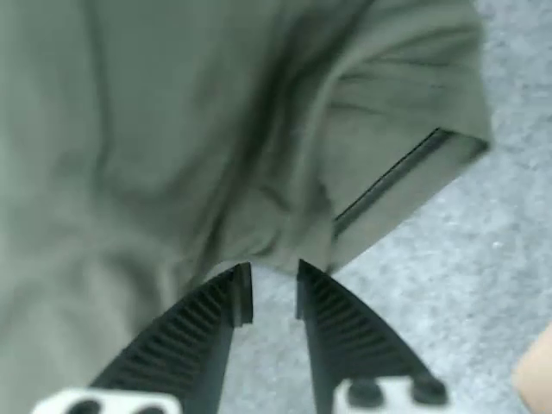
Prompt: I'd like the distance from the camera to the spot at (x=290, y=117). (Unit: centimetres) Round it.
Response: Close to 13 centimetres.

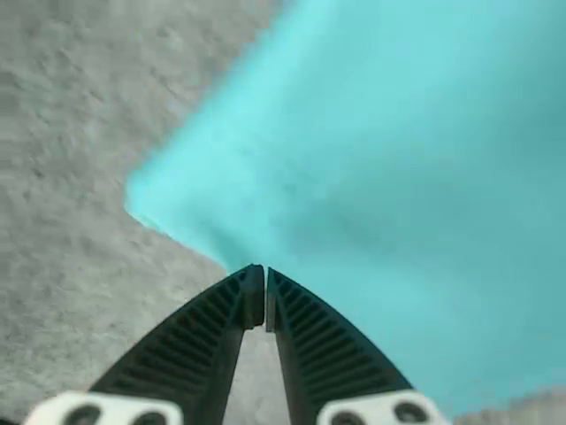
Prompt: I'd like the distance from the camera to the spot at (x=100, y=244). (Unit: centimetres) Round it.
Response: Close to 18 centimetres.

